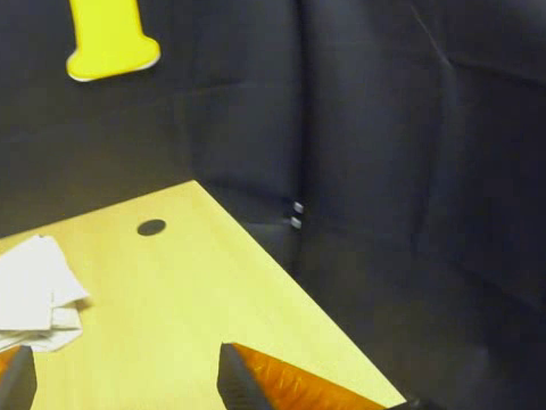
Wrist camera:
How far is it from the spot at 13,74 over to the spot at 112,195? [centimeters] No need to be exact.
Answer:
Around 33 cm
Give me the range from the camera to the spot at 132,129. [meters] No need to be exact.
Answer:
Around 0.62 m
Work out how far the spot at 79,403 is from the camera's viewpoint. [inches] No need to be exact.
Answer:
Around 12 in
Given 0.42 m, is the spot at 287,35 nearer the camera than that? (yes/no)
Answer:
No
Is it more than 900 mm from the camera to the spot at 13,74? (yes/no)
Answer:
No
